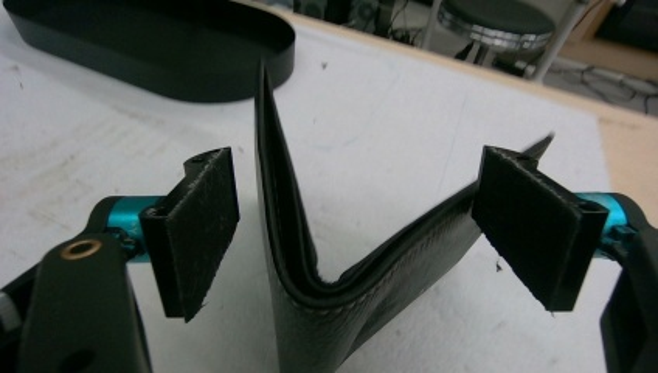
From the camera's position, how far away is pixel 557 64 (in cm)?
190.0

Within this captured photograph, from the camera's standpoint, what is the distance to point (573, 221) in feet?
0.23

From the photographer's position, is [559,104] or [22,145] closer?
[22,145]

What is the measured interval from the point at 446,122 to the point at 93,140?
278 mm

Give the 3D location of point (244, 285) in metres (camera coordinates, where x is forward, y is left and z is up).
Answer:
(0.175, 0.044, -0.051)

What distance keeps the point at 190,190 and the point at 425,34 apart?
5.886 ft

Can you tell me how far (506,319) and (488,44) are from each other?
2.920 feet

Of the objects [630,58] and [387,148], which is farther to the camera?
[630,58]

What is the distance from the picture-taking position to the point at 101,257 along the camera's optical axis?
0.208 ft

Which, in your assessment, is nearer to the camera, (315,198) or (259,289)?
(259,289)

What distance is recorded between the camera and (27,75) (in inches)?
11.28

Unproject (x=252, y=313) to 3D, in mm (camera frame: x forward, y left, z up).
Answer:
(165, 37, -62)

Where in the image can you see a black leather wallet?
(326, 310)

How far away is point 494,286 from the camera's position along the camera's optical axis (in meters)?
0.19

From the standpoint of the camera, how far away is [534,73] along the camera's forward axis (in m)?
1.63

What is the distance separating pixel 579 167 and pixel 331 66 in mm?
241

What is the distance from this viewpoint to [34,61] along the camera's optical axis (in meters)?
0.30

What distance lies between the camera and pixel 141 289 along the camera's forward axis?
0.17 m
